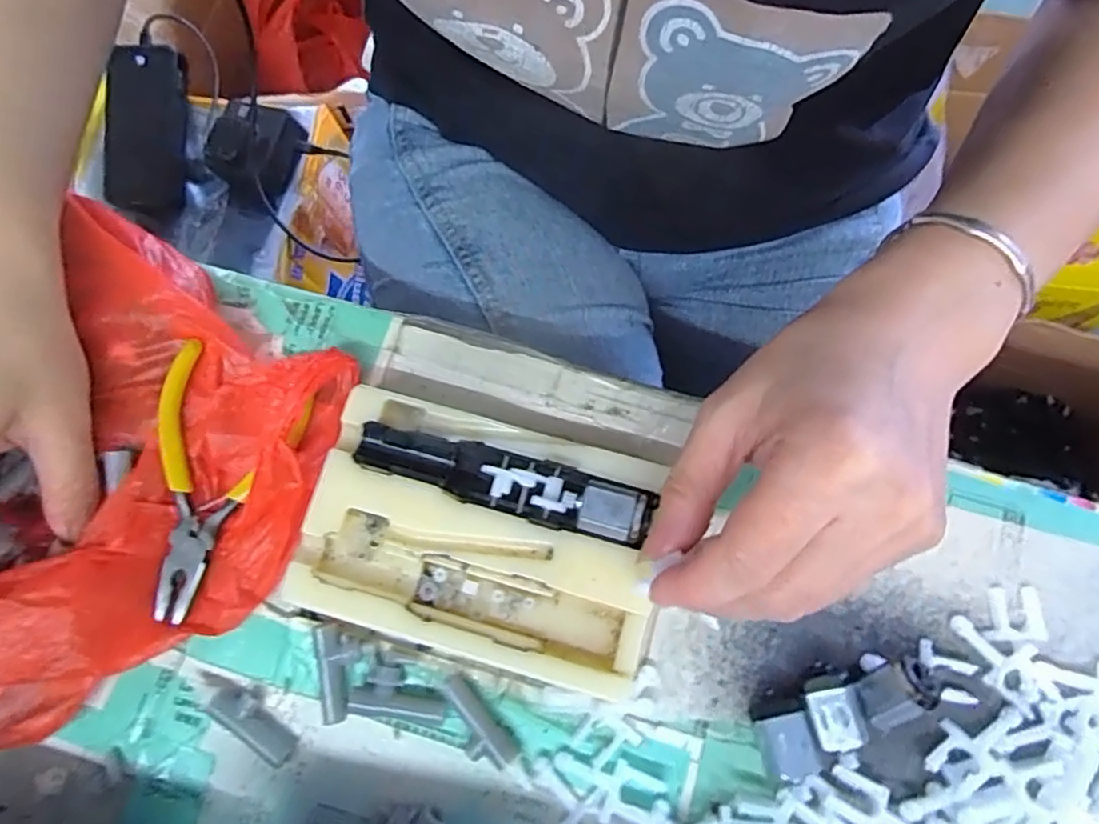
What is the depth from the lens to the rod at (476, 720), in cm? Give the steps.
Opposite edges: (443, 680), (509, 764)
Real span across the line of sight ~ 4.1 cm
Span in pixels = sqrt((509 - 443)**2 + (764 - 680)**2) = 107 px
Focal length ~ 630 px
Depth = focal length * real span / span in pixels = 630 * 4.1 / 107 = 24.1 cm
